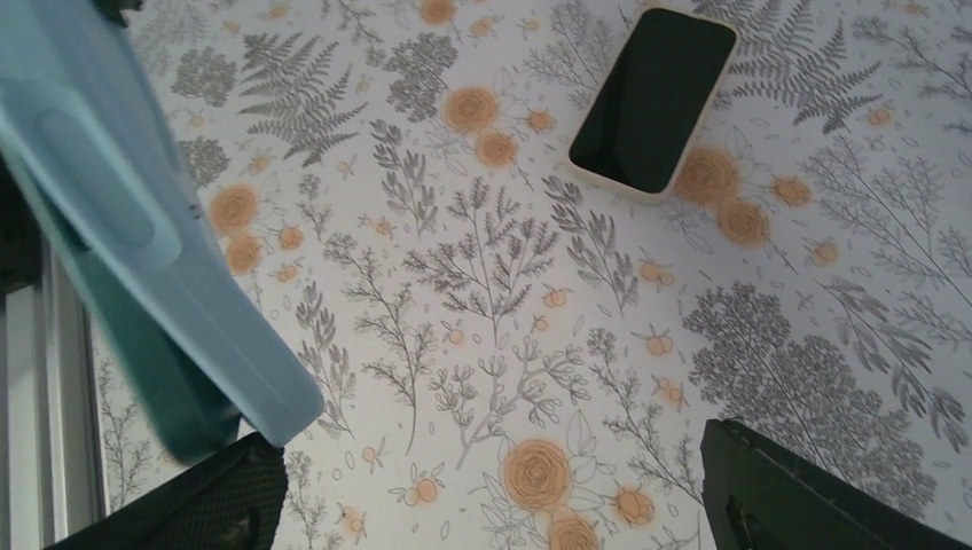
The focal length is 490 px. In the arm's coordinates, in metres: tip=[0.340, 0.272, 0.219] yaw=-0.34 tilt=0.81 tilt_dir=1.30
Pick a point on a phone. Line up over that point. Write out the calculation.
Phone: at (642, 120)
Where the gripper would land: (530, 462)
Offset right in the picture ≈ 0.082 m
Offset up in the picture ≈ 0.218 m
Picture right, in the arm's axes = (cos(yaw), sin(yaw)) = (cos(-0.34), sin(-0.34)) = (0.943, -0.333)
Picture up, in the arm's axes = (-sin(yaw), cos(yaw)) = (0.333, 0.943)
Move = offset right × picture right + offset up × picture up = 0.082 × (0.943, -0.333) + 0.218 × (0.333, 0.943) = (0.150, 0.178) m
New position = tip + move = (0.340, 0.272) + (0.150, 0.178) = (0.490, 0.450) m
Length of the move = √(0.150² + 0.178²) = 0.233 m
Lined up before moving (within 0.02 m)? 0.233 ≥ 0.02, so no
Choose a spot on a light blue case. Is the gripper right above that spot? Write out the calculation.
Light blue case: at (86, 134)
Where the gripper would land: (530, 462)
Offset right in the picture ≈ -0.054 m
Offset up in the picture ≈ 0.041 m
Picture right, in the arm's axes = (cos(yaw), sin(yaw)) = (cos(-0.34), sin(-0.34)) = (0.943, -0.333)
Picture up, in the arm's axes = (-sin(yaw), cos(yaw)) = (0.333, 0.943)
Move = offset right × picture right + offset up × picture up = -0.054 × (0.943, -0.333) + 0.041 × (0.333, 0.943) = (-0.037, 0.057) m
New position = tip + move = (0.340, 0.272) + (-0.037, 0.057) = (0.303, 0.329) m
Length of the move = √((-0.037)² + 0.057²) = 0.068 m
Lined up (within 0.02 m)? 0.068 ≥ 0.02, so no
